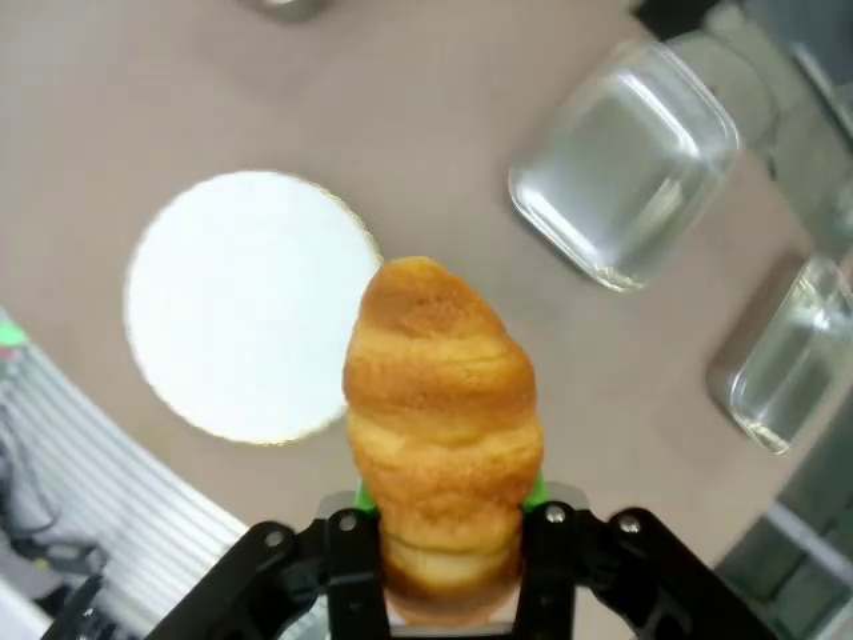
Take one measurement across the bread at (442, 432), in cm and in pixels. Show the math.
Actual span ~ 4.4 cm
Opposite edges: (351, 445), (537, 419)
Span in the image = sqrt((537 - 351)**2 + (445 - 419)**2) = 188 px
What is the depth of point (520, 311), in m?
0.389
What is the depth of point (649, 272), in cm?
35.6
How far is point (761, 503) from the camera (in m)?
0.451
